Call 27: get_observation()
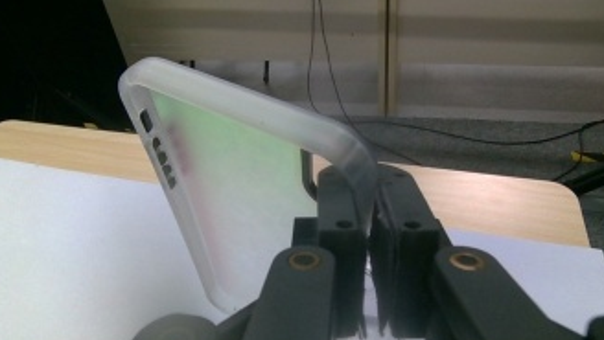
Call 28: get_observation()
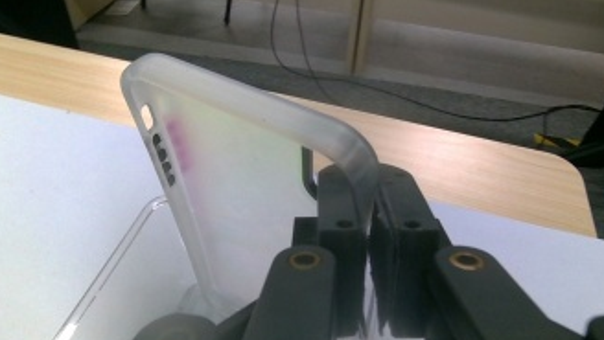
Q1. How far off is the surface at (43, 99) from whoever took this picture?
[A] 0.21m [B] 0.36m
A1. [B]

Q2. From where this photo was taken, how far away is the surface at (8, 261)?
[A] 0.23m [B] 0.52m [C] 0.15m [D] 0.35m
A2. [A]

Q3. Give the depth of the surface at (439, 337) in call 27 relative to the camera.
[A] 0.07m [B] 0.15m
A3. [A]

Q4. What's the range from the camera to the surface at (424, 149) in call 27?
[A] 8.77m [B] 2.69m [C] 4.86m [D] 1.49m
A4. [D]

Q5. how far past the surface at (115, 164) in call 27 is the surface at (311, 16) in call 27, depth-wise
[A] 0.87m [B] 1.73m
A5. [A]

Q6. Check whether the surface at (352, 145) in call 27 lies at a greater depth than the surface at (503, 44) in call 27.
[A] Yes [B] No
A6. [B]

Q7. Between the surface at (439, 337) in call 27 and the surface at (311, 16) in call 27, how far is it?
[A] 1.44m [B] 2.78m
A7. [A]

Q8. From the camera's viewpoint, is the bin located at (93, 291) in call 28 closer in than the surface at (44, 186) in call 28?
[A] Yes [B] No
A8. [A]

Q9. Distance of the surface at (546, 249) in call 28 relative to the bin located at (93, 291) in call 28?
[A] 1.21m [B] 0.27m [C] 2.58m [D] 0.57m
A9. [B]

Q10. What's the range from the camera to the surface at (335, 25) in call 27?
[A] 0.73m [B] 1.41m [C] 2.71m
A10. [B]

